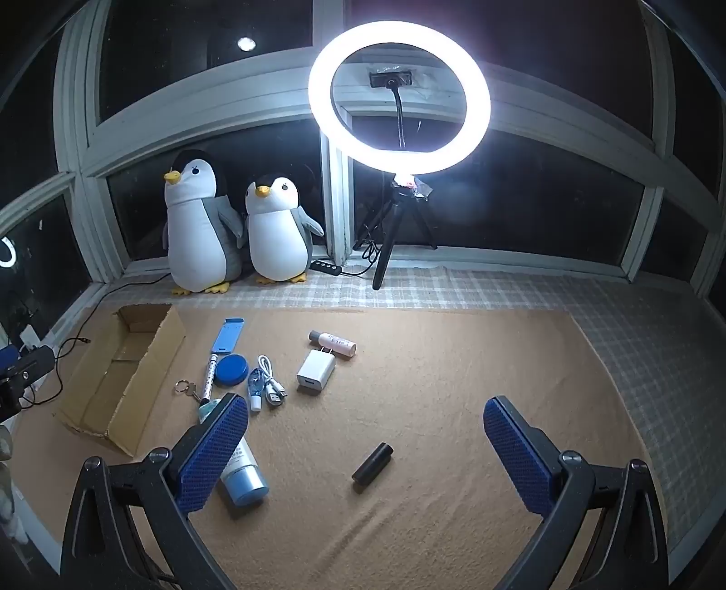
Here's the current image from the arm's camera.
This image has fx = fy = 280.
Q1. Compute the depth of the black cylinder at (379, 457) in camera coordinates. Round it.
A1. 0.26 m or so.

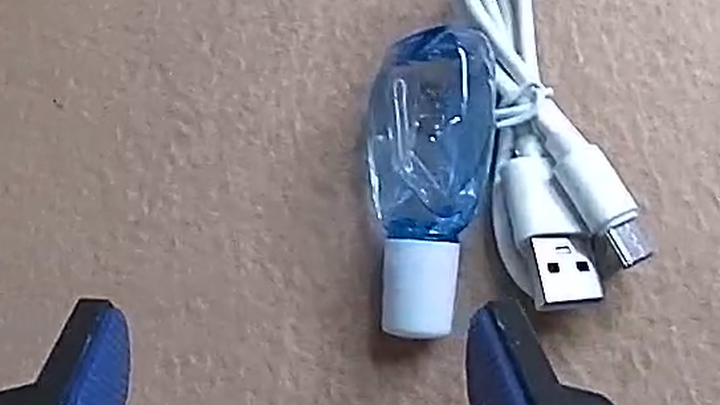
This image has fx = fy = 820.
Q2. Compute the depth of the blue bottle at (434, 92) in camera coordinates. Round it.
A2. 0.15 m or so.

